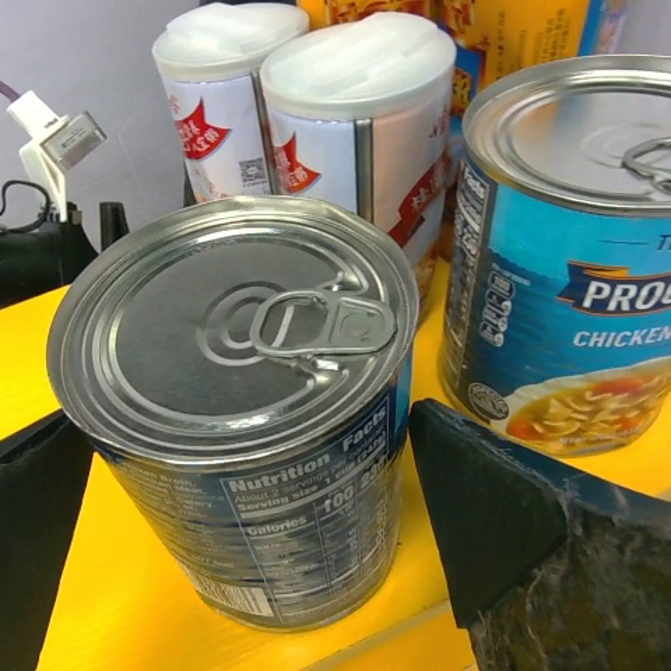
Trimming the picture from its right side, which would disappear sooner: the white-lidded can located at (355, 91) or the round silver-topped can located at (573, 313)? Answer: the round silver-topped can
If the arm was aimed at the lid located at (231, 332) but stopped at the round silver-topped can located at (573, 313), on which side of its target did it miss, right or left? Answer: right
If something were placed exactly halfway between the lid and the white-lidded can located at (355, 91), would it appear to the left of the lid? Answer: no
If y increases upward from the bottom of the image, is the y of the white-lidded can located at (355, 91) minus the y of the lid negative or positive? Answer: positive
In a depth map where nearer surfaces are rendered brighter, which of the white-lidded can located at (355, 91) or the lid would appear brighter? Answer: the lid
